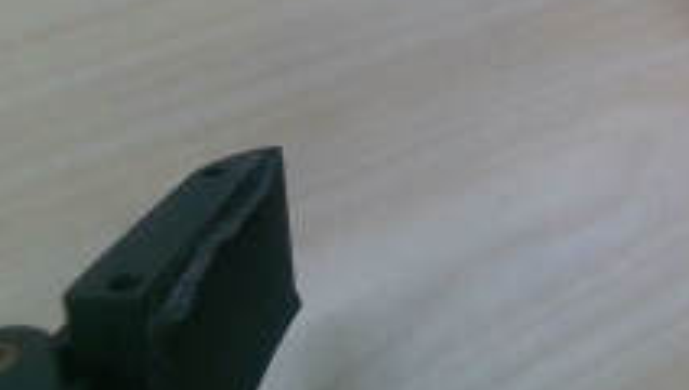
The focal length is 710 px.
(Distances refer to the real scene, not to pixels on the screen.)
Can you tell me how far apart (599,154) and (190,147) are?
0.283 feet

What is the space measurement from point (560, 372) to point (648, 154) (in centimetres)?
5.1

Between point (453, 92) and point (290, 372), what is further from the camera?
point (453, 92)

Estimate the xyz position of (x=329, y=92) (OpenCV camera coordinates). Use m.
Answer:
(-0.003, -0.023, 0.157)

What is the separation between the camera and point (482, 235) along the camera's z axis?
140mm

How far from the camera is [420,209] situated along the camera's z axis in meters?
0.144

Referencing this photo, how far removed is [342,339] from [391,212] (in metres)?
0.027

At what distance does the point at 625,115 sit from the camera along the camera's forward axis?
0.147 metres

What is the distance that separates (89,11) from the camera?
0.569 ft

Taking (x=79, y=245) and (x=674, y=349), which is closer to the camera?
(x=674, y=349)

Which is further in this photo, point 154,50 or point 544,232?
point 154,50

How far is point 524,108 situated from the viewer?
0.151 m

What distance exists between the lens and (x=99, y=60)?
0.550ft

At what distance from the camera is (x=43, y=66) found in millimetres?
168

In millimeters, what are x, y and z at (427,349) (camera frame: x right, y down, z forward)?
(16, 28, 132)

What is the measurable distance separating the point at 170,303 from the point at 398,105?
0.093 m

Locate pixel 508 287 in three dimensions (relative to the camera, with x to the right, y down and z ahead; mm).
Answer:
(32, 18, 135)

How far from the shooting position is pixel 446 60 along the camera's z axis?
15.8 cm

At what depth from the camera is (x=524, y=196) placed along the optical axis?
14.2 centimetres

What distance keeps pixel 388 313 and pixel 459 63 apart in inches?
2.32

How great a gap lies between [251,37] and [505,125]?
62 millimetres
